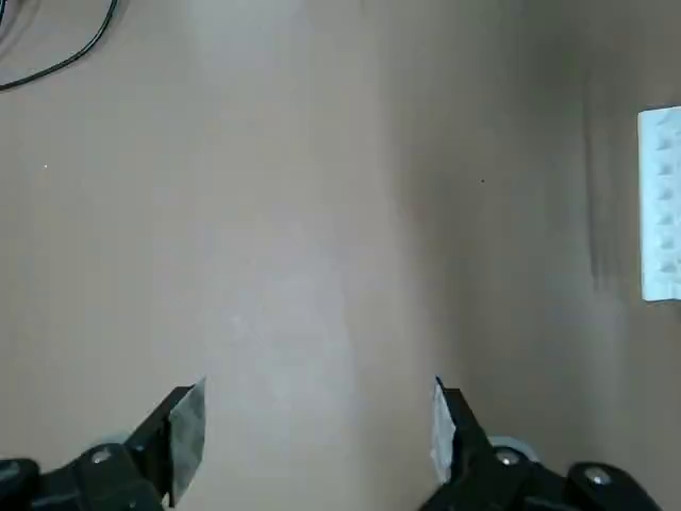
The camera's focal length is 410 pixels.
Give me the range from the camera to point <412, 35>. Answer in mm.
Around 471 mm.
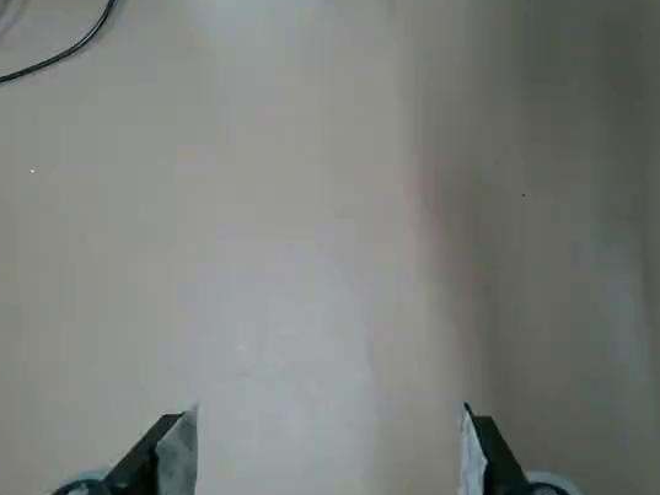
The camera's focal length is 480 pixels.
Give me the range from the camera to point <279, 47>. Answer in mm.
Around 516 mm.
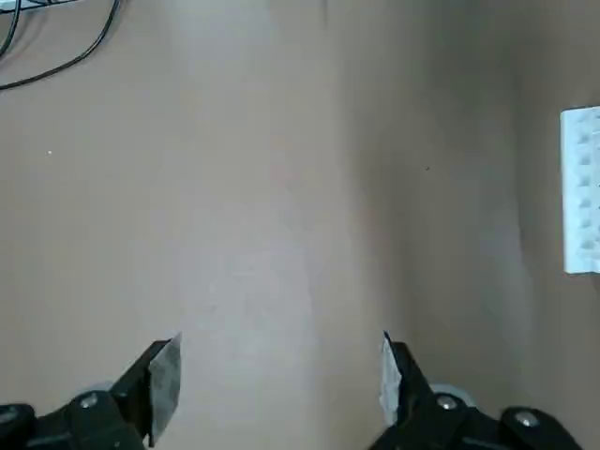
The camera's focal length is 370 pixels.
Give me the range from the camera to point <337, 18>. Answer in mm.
Around 483 mm.
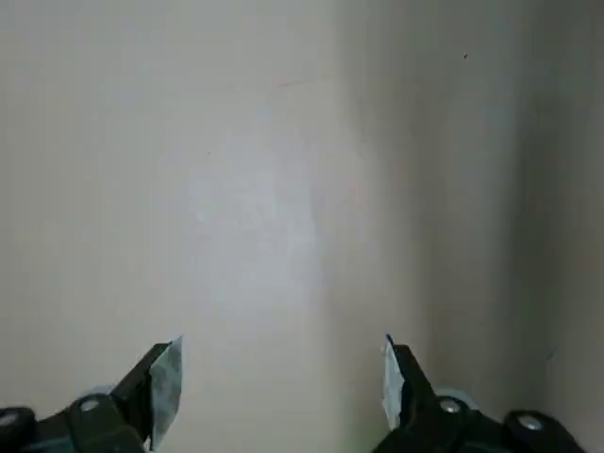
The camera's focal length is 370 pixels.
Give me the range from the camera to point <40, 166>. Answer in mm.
Around 456 mm.
